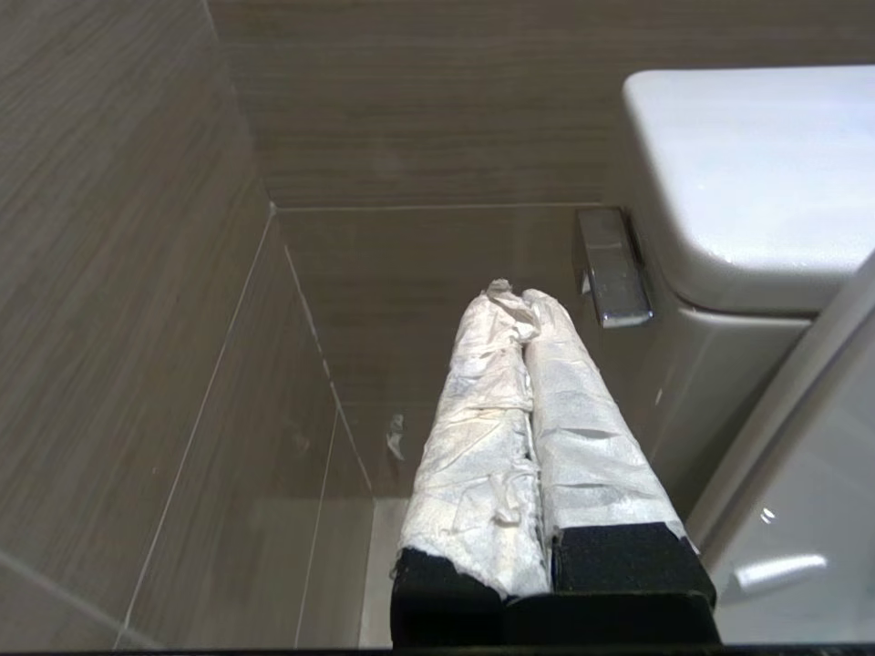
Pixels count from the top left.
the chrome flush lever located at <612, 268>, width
The breadth of the chrome flush lever located at <612, 268> is about 2.9 centimeters.

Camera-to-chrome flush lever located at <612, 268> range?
The camera is separated from the chrome flush lever located at <612, 268> by 31.5 centimeters.

